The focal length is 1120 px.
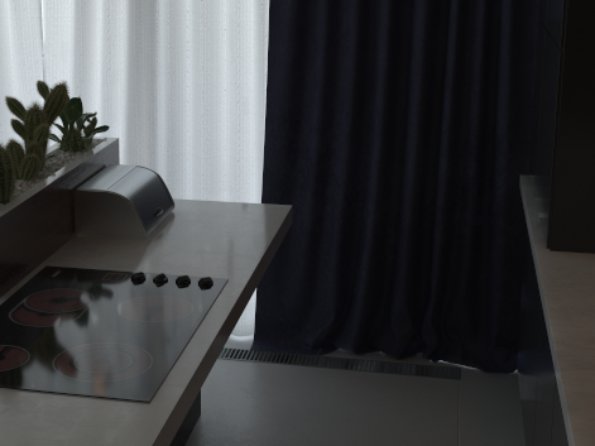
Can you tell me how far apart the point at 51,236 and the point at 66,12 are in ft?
5.13

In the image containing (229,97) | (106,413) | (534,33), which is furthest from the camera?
(229,97)

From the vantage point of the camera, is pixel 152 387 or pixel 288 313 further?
pixel 288 313

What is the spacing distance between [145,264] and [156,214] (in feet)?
1.19

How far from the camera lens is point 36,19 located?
4332 mm

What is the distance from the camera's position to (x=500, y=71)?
4091 mm

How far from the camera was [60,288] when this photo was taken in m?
2.80

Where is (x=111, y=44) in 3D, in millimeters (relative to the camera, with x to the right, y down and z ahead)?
(-728, -700, 4313)

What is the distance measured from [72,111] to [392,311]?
158 cm

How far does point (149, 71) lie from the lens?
4331mm

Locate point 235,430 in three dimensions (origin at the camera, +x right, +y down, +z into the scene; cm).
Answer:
(-21, 69, 378)

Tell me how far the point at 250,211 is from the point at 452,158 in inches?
37.7

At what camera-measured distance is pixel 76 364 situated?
234 cm

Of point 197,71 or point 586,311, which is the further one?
point 197,71

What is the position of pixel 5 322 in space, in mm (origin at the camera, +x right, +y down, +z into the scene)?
(-680, 234, 2563)

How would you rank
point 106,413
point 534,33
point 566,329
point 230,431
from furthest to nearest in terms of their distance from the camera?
point 534,33 > point 230,431 > point 566,329 > point 106,413

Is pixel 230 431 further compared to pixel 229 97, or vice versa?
pixel 229 97

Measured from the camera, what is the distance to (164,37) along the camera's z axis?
168 inches

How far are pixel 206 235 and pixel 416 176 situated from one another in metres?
1.15

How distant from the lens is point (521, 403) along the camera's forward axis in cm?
406

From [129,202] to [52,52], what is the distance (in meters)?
1.40

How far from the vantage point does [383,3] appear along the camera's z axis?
4.05 m

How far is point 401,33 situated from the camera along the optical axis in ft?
13.6
